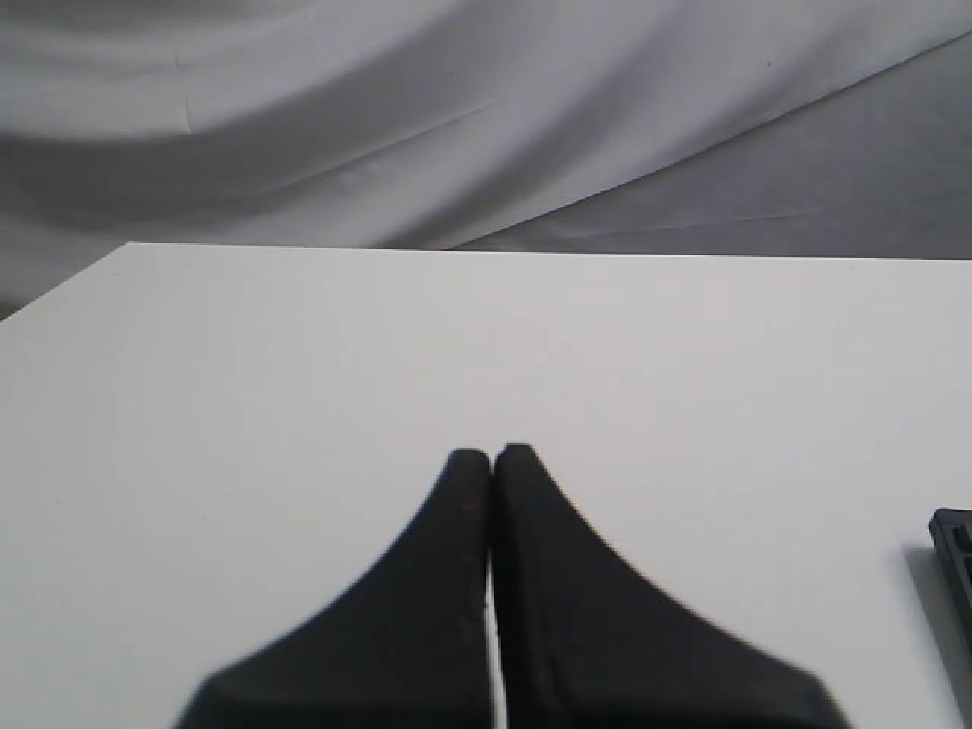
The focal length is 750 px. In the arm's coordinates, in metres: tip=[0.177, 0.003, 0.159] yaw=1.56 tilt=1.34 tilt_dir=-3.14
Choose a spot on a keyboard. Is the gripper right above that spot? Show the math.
Keyboard: at (954, 550)
Spot straight below the gripper: below the picture
Gap right in the picture ≈ 0.186 m
Gap up in the picture ≈ 0.129 m
Picture right, in the arm's axes = (cos(yaw), sin(yaw)) = (cos(1.56), sin(1.56)) = (0.011, 1.000)
Picture up, in the arm's axes = (-sin(yaw), cos(yaw)) = (-1.000, 0.011)
Move = gap right · picture right + gap up · picture up = 0.186 · (0.011, 1.000) + 0.129 · (-1.000, 0.011) = (-0.127, 0.187) m
Target = tip + move = (0.177, 0.003) + (-0.127, 0.187) = (0.050, 0.190) m
Distance to move = √((-0.127)² + 0.187²) = 0.226 m
Lined up (within 0.02 m)? 0.226 ≥ 0.02, so no
